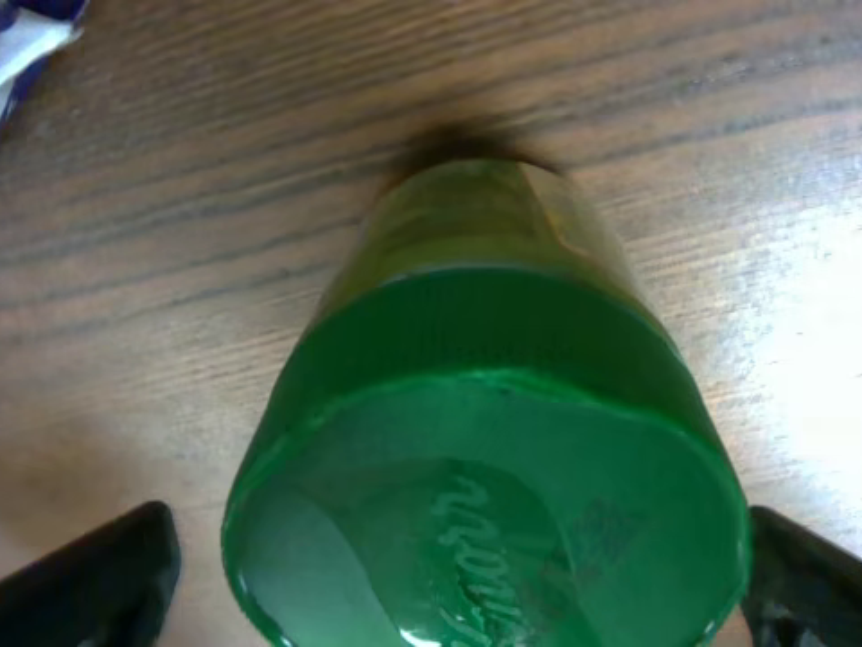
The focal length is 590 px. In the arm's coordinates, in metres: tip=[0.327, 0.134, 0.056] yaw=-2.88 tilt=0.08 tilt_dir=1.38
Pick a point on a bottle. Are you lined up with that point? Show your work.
Bottle: pixel (487, 502)
Spot straight below the gripper: (462, 336)
Gap right in the image ≈ 0.005 m
Gap up in the image ≈ 0.027 m (measured parallel to the ground, though from here the point appears below the landing spot)
Image right, in the arm's axes = (cos(yaw), sin(yaw)) = (cos(-2.88), sin(-2.88)) = (-0.966, -0.259)
Image up, in the arm's axes = (-sin(yaw), cos(yaw)) = (0.259, -0.966)
Move = gap right × image right + gap up × image up = 0.005 × (-0.966, -0.259) + 0.027 × (0.259, -0.966) = (0.002, -0.027) m
Goal = tip + move = (0.327, 0.134) + (0.002, -0.027) = (0.329, 0.107) m
Distance to move = √(0.002² + (-0.027)²) = 0.027 m
Lined up (within 0.02 m)? 0.027 ≥ 0.02, so no
